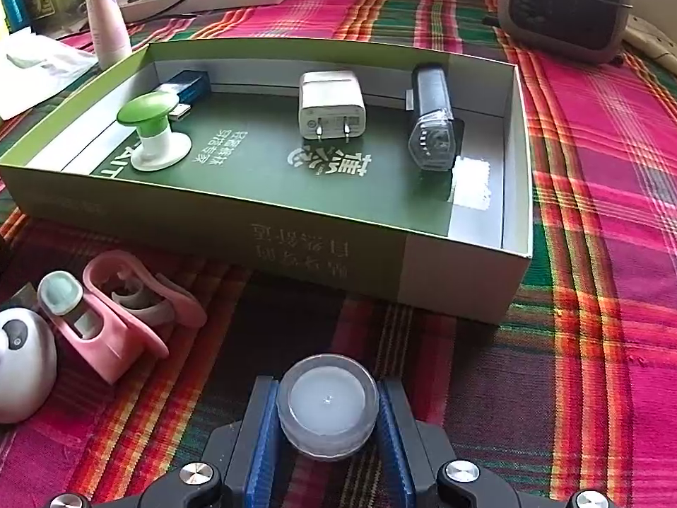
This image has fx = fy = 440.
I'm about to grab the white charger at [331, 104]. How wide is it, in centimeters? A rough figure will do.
Roughly 3 cm.
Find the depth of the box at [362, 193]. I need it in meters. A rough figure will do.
The box at [362, 193] sits about 0.19 m away.
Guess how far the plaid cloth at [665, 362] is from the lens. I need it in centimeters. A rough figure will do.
I'd estimate 12 cm.
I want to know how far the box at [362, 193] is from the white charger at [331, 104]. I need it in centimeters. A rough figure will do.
roughly 5 cm
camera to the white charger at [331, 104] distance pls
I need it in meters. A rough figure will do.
Depth: 0.20 m.
